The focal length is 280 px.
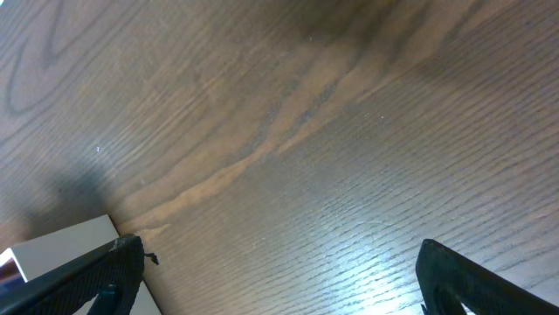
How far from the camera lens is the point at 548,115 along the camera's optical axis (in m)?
0.17

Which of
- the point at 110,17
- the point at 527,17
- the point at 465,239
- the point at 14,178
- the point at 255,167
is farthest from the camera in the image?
the point at 14,178

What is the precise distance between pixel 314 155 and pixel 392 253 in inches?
3.72

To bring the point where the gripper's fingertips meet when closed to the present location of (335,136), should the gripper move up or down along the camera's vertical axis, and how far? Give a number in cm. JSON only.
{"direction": "up", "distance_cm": 5.0}

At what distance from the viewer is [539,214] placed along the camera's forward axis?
0.18 m

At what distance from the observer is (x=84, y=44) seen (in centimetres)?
30.7

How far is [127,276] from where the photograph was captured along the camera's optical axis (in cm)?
8.6

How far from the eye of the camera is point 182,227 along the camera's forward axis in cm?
28.5

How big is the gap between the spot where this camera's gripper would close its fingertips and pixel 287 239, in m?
0.15

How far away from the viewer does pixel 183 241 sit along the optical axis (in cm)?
28.6

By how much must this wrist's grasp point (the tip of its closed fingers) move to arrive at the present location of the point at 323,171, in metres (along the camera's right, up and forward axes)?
(0.037, 0.023, 0.130)

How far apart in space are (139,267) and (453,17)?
8.72 inches

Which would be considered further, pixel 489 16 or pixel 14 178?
pixel 14 178

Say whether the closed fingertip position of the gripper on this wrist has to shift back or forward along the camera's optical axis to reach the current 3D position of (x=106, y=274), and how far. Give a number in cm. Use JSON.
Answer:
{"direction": "back", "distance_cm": 1.9}

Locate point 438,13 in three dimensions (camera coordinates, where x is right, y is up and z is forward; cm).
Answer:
(10.6, 9.3, 18.4)

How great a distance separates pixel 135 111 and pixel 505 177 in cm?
31.8

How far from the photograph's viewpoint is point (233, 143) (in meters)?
0.25

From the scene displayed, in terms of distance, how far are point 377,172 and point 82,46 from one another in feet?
1.09

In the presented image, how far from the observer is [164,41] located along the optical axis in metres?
0.27

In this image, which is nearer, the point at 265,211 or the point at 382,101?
the point at 382,101

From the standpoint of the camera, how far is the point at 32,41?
339 mm

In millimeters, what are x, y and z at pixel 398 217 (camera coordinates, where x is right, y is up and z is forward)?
(90, -45, 207)

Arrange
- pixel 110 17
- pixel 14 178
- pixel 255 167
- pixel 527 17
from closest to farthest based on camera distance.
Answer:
pixel 527 17, pixel 255 167, pixel 110 17, pixel 14 178

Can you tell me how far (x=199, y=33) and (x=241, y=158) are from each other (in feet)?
0.39

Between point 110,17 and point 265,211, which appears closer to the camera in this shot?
point 265,211

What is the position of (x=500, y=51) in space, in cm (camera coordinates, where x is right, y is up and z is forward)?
(13.9, 6.5, 17.4)

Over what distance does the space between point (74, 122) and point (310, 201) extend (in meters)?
0.29
